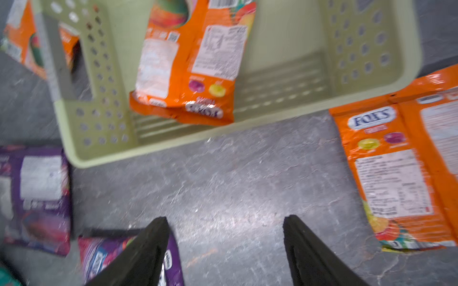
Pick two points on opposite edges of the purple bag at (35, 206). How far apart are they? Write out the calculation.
Actual size ≈ 15.1 cm
Opposite edges: (35, 147), (35, 248)
Size in pixels = 248 − 147 = 101 px
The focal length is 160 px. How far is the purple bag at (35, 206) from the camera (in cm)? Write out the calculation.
Depth = focal length × actual size ÷ size in pixels = 160 × 15.1 ÷ 101 = 23.9 cm
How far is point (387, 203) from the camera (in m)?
0.16
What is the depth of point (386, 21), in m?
0.11
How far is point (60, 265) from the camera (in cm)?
27.2
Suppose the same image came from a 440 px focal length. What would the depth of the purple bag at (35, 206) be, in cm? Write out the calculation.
Depth = focal length × actual size ÷ size in pixels = 440 × 15.1 ÷ 101 = 65.8 cm
